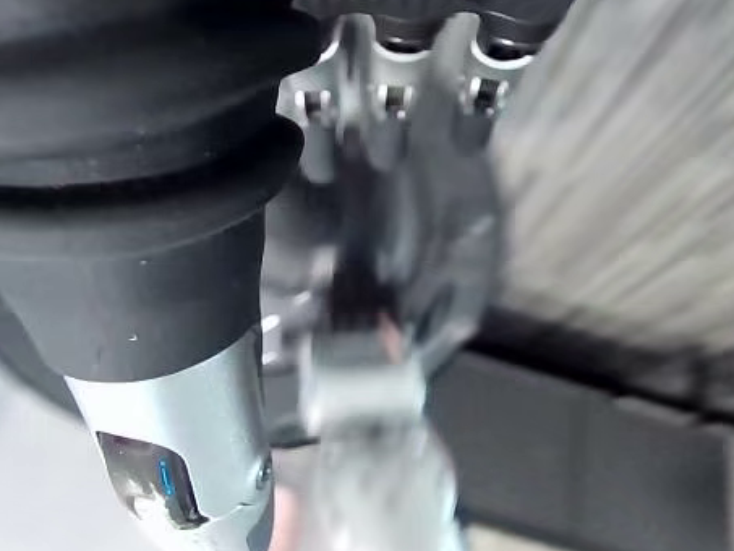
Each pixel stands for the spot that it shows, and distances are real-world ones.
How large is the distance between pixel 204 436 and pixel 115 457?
2.8 cm

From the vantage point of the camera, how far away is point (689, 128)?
0.757 m

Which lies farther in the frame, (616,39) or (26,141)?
(616,39)

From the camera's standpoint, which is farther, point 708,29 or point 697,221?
point 697,221

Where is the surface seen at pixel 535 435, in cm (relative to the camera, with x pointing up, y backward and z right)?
(-46.6, -141.7, 49.4)

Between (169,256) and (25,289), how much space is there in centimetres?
2.3

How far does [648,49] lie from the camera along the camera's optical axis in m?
0.666

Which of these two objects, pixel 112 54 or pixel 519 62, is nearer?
pixel 112 54

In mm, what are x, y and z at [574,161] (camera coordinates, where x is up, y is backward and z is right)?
(210, -865, 381)

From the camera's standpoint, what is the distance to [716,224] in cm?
89.2

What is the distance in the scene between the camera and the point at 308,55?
0.203 ft

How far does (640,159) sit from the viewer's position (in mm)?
826

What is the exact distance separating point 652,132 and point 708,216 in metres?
0.240

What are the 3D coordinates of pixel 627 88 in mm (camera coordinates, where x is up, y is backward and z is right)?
(294, -726, 409)

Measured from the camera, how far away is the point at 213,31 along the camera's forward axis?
5.0cm

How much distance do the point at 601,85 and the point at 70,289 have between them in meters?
0.835

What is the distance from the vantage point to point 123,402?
87mm

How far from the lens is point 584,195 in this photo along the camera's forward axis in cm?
92.0

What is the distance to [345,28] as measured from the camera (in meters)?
0.100

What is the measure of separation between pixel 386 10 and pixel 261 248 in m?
0.045

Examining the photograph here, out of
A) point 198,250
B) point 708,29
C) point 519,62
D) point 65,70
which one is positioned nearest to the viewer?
point 65,70

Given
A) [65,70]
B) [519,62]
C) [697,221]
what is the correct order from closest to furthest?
[65,70] → [519,62] → [697,221]
